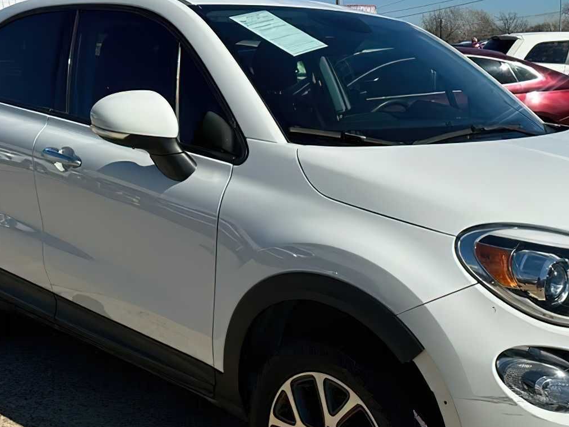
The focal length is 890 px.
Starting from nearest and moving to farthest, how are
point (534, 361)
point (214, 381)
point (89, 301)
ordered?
point (534, 361) → point (214, 381) → point (89, 301)

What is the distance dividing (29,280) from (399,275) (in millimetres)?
2140

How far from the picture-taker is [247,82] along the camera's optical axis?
3016mm

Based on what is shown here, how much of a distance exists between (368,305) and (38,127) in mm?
2012

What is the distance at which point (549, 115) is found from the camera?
9.01 metres

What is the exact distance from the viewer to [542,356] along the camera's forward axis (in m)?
2.16

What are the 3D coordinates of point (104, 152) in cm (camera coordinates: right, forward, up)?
(-66, 339, 22)

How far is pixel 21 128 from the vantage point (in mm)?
3937

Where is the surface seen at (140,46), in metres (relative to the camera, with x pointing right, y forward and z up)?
(-0.53, 3.45, 0.62)

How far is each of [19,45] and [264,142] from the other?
73.6 inches

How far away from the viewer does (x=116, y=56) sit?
358 centimetres

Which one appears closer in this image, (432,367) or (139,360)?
(432,367)

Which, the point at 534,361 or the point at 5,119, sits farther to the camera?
the point at 5,119

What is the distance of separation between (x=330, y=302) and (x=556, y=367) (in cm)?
66

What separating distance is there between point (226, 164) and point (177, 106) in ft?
1.30

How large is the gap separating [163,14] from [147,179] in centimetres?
65

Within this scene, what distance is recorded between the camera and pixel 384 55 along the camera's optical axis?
3.49 meters

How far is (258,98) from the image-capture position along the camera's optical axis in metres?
2.97

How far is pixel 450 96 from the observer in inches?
137

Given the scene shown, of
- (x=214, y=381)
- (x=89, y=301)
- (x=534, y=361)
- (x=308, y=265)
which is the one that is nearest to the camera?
(x=534, y=361)

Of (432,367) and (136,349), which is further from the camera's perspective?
(136,349)

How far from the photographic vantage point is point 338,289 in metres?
2.45

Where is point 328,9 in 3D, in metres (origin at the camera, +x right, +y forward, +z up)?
(0.19, 3.81, 0.86)
